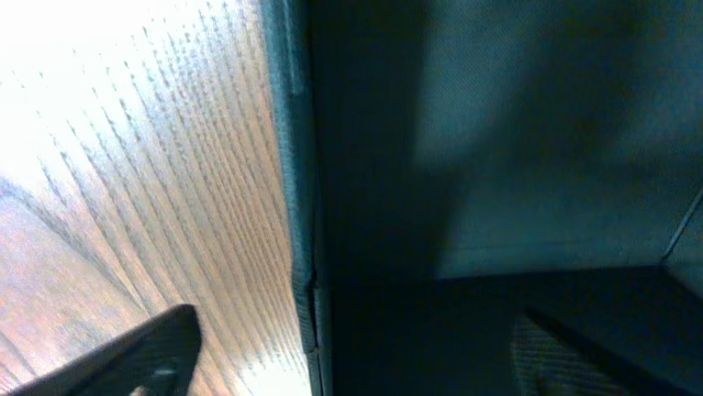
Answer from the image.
> depth of the spot at (x=412, y=378)
Options: 283 millimeters | 150 millimeters
150 millimeters
> depth of the spot at (x=470, y=29)
Options: 553 millimeters | 1165 millimeters | 262 millimeters | 124 millimeters
124 millimeters
> depth of the spot at (x=515, y=145)
Options: 286 millimeters | 150 millimeters
150 millimeters
> depth of the spot at (x=687, y=209)
Options: 176 millimeters | 112 millimeters
176 millimeters
